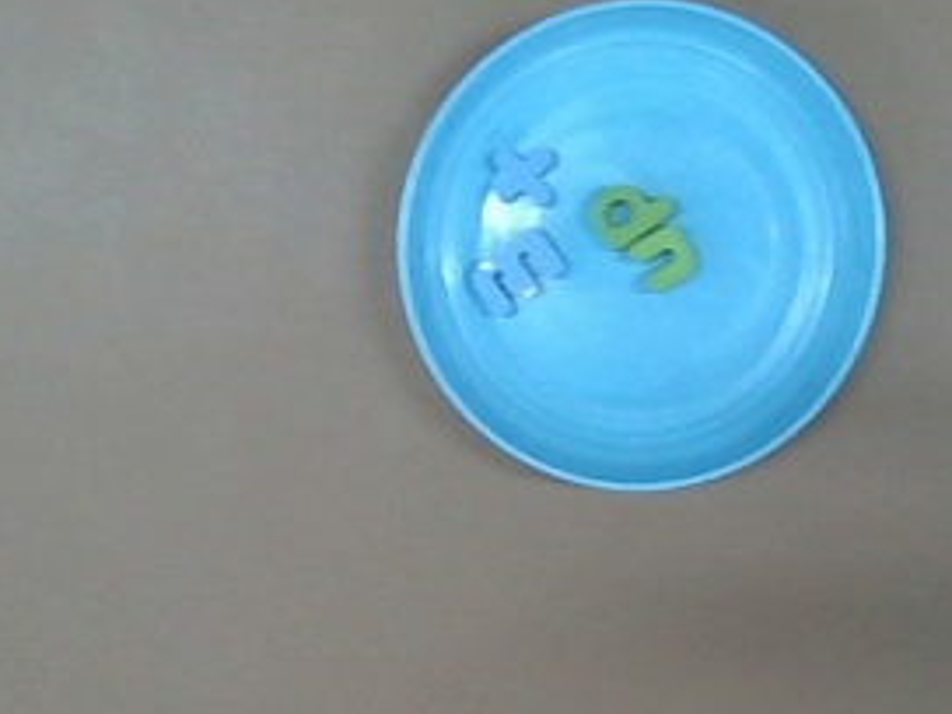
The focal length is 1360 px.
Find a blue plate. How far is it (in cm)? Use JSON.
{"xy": [768, 376], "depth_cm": 58.1}
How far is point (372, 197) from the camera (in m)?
0.582
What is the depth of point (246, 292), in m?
0.590
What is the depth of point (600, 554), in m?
0.610
